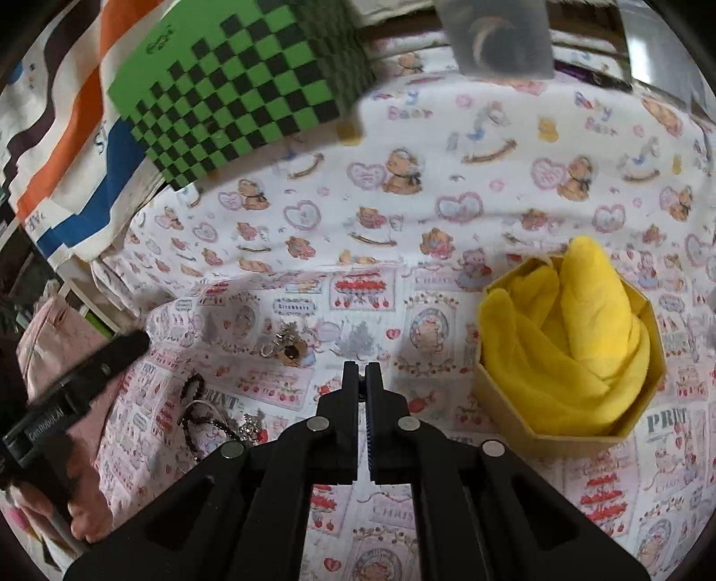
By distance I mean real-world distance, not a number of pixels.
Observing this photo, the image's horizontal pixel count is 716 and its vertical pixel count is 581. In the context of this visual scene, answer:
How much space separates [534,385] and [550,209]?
0.426ft

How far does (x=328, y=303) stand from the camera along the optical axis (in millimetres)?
226

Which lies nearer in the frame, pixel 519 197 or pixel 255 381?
pixel 519 197

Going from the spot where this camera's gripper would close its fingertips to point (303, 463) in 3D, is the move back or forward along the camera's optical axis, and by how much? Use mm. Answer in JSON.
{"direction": "back", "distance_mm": 68}

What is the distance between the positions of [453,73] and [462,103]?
0.201 feet

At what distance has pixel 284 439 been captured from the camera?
0.070 metres

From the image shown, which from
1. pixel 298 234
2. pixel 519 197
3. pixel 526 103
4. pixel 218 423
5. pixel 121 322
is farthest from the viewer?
pixel 121 322

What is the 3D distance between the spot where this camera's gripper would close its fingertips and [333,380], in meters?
0.066

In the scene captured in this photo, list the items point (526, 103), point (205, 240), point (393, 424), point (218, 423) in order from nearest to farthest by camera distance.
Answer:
point (393, 424), point (526, 103), point (218, 423), point (205, 240)

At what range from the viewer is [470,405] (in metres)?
0.147

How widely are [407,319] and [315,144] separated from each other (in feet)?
0.475

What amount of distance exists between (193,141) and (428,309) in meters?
0.219

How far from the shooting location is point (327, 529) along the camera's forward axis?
0.393 feet

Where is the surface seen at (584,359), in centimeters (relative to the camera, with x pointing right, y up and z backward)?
(13.7, -3.6, -12.0)

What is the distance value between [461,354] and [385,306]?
7.0cm

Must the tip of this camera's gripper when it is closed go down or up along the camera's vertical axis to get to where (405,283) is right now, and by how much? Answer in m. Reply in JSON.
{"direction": "up", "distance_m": 0.048}

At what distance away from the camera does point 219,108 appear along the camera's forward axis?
0.428 ft

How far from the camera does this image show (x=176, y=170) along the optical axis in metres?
0.178

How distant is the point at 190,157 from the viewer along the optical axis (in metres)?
0.166

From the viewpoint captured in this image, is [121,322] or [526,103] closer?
[526,103]

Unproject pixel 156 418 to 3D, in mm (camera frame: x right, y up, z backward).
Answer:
(-213, -127, -214)

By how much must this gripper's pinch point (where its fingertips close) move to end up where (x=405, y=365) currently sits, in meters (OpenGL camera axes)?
(0.031, -0.008, -0.050)

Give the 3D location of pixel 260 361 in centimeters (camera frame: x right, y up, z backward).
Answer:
(-8.4, -5.5, -22.4)

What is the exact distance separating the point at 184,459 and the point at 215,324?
14.9 cm

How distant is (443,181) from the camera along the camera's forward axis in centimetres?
17.4

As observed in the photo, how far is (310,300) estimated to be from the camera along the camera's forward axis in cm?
23.1

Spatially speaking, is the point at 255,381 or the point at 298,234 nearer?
the point at 255,381
